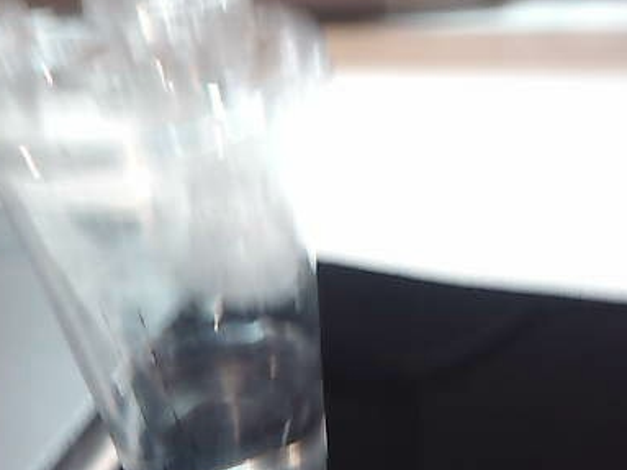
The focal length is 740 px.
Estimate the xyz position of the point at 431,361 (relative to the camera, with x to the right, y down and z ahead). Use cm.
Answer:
(4.6, 4.9, 29.6)

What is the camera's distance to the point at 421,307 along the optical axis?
1.065ft

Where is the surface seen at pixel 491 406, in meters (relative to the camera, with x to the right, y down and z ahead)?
(0.063, 0.061, 0.273)

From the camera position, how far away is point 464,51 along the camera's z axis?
585 mm

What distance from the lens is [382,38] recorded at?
638mm

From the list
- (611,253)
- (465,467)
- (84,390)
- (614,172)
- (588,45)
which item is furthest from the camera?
(588,45)

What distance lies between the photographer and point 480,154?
44.2 centimetres

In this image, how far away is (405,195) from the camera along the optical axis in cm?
41.5

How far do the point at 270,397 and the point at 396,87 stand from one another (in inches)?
14.33

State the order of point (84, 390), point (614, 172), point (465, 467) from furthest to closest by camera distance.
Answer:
point (614, 172) → point (84, 390) → point (465, 467)

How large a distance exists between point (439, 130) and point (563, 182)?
0.318ft

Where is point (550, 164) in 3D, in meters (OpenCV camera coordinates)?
(0.130, -0.039, 0.422)

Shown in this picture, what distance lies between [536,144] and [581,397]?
0.670 feet

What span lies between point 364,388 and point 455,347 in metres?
0.041

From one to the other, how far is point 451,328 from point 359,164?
0.539ft

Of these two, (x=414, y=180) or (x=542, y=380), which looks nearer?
(x=542, y=380)

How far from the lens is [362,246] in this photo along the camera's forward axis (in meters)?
0.377

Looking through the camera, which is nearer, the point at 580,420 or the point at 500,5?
the point at 580,420

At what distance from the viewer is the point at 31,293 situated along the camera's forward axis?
339 mm

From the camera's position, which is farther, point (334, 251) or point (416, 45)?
point (416, 45)

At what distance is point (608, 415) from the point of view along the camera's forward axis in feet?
0.869

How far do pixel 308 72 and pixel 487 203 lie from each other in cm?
21.8

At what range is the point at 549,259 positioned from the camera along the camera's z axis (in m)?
0.349
